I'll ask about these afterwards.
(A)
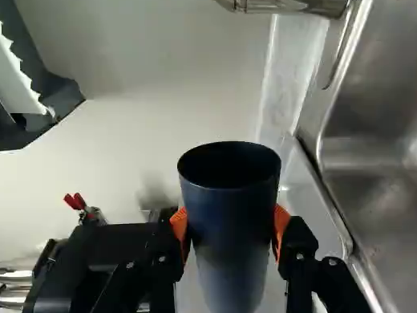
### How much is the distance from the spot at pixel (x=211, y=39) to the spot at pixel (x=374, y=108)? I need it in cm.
34.4

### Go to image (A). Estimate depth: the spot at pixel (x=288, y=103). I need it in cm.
46.4

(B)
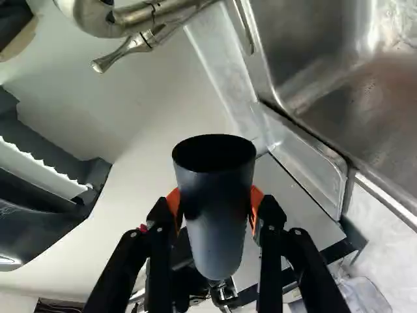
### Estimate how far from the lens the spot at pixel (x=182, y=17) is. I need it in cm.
26.0

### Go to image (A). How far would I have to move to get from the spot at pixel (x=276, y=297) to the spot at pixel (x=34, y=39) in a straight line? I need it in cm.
73.1

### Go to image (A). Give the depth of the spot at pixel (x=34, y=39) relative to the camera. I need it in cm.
43.8

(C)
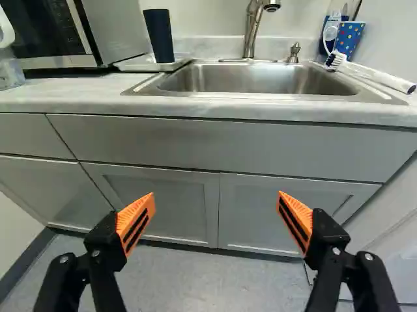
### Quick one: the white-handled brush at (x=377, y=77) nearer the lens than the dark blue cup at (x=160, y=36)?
Yes.

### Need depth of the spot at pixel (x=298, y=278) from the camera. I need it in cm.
79.6

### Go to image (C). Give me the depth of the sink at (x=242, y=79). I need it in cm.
69.8

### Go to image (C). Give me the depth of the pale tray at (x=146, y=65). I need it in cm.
52.6

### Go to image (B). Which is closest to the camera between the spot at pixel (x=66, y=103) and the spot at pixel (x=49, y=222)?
spot at pixel (x=49, y=222)

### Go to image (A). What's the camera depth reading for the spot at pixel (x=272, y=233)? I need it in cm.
13.5

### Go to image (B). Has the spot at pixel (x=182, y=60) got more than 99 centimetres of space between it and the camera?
No.

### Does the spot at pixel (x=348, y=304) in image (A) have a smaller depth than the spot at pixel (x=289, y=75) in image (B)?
Yes.

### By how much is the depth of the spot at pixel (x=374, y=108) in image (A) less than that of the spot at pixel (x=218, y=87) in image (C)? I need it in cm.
40.5

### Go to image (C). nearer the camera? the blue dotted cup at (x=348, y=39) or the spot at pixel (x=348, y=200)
spot at pixel (x=348, y=200)

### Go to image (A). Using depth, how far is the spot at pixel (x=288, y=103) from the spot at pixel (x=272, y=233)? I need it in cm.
40.7

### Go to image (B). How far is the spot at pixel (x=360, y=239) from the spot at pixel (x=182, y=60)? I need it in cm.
61.8

